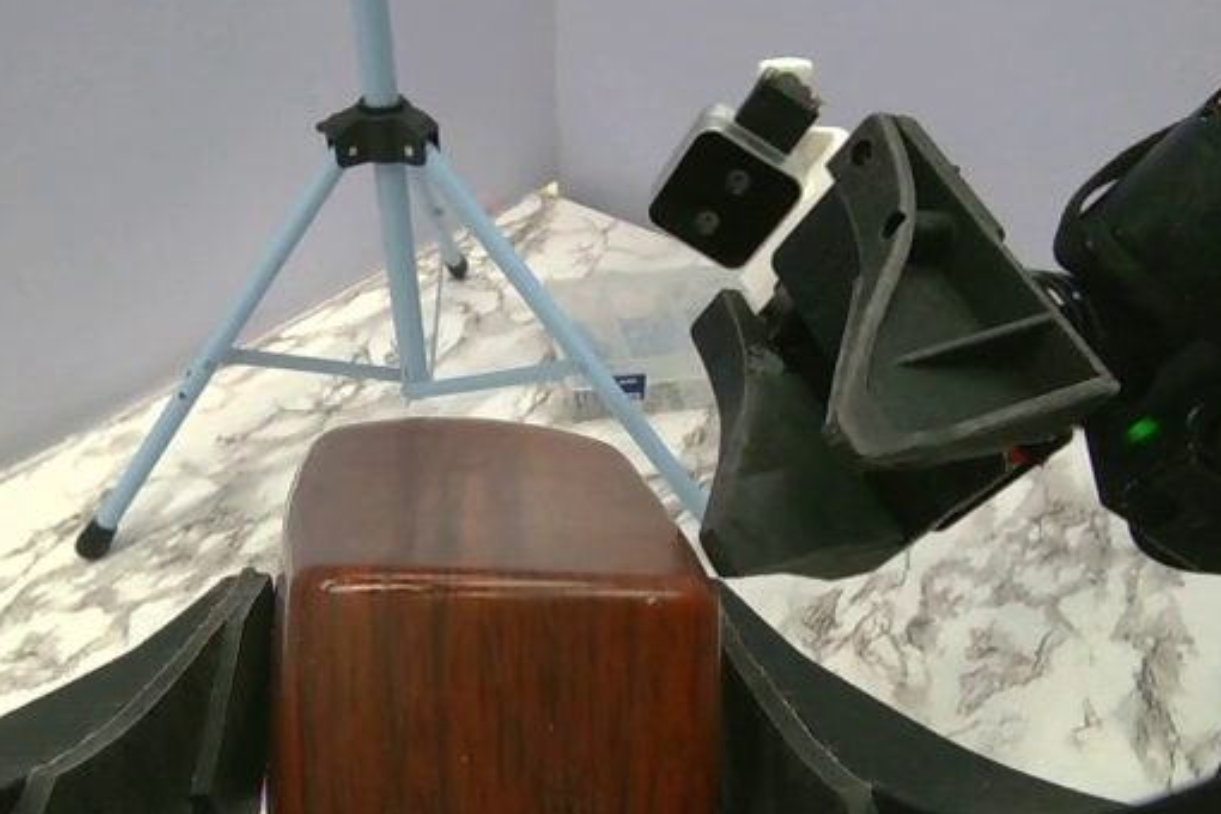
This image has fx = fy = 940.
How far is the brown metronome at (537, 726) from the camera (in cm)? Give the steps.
Actual span ~ 5.1 cm
Edge pixels: (270, 713), (717, 736)
Apparent span = sqrt((717 - 270)**2 + (736 - 713)**2) = 448 px
Depth = focal length * actual span / apparent span = 940 * 5.1 / 448 = 10.7 cm
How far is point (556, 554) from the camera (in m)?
0.115
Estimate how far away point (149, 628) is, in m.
0.565
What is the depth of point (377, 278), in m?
0.863
